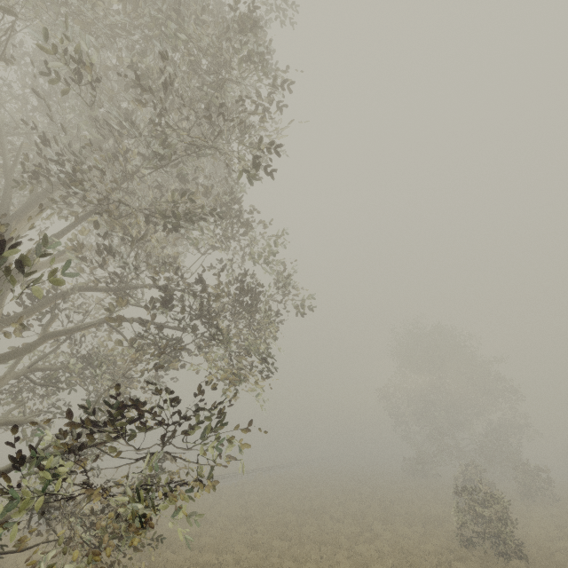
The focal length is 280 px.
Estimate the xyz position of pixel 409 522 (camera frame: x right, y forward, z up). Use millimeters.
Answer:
(7876, 17812, -14946)

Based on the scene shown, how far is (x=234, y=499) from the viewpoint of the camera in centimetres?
2283

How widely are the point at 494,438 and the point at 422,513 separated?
1774cm

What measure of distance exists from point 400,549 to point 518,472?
19105 millimetres

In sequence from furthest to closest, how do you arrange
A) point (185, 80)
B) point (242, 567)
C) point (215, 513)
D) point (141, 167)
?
point (215, 513), point (242, 567), point (141, 167), point (185, 80)

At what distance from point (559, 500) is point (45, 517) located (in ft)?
111

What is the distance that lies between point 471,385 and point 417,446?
33.5 feet

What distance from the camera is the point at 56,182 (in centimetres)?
779

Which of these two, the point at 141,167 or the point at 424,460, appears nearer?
the point at 141,167

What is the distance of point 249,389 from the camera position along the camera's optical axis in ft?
25.5

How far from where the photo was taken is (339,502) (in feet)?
72.1

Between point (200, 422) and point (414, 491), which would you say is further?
point (414, 491)

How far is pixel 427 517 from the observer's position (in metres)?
17.8

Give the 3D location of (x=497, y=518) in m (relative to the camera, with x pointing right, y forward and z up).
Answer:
(9.82, 13.07, -10.80)

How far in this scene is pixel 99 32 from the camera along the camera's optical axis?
591 cm

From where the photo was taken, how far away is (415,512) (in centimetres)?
1861

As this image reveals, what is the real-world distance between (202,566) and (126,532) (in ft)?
21.4

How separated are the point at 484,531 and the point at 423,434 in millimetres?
28549

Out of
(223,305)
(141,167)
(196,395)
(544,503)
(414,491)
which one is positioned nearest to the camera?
(196,395)

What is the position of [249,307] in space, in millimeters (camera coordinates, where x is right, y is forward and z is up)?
(-1025, 8516, -705)

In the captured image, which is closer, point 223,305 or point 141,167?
point 141,167

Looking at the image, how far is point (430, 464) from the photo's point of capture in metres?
30.3

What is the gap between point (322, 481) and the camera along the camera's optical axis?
109ft
